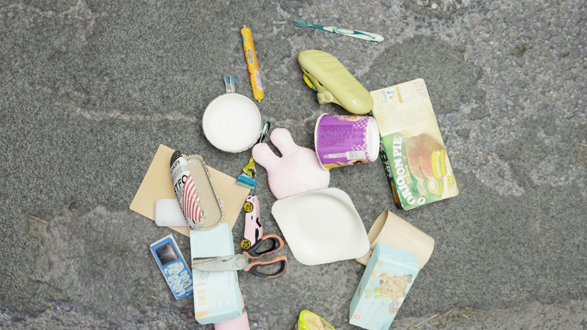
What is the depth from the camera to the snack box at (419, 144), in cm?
83.1
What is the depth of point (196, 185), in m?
0.771
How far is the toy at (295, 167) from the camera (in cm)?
83.1
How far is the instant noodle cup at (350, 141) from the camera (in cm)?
79.3
